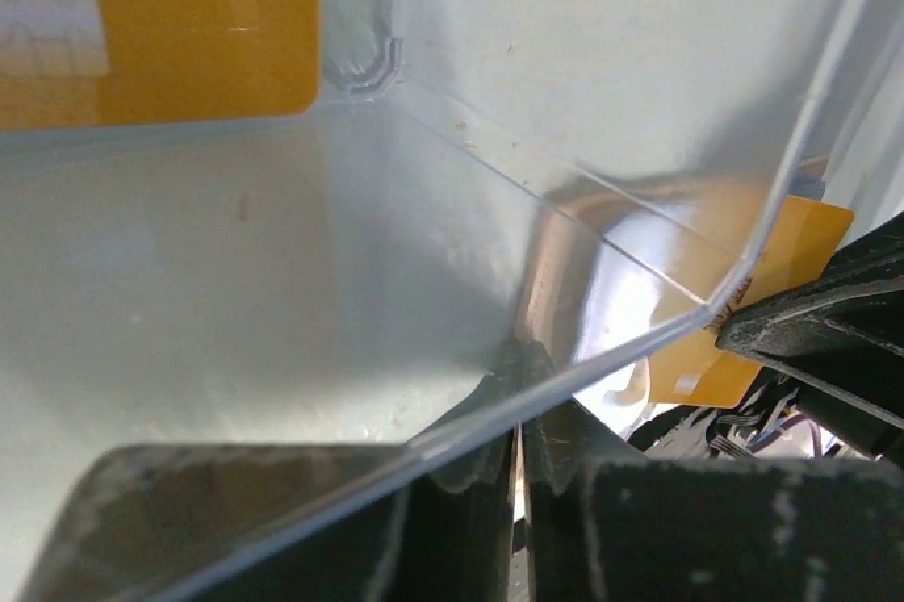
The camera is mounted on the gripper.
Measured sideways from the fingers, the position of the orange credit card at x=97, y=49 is 43 millimetres left.
